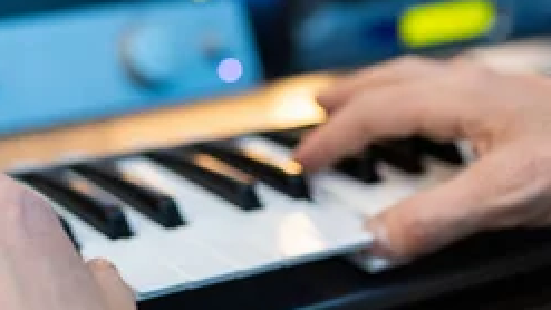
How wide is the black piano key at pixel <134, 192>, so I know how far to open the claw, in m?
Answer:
Maybe 0.011 m.
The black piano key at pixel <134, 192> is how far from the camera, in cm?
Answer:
It's roughly 82.6 cm from the lens.
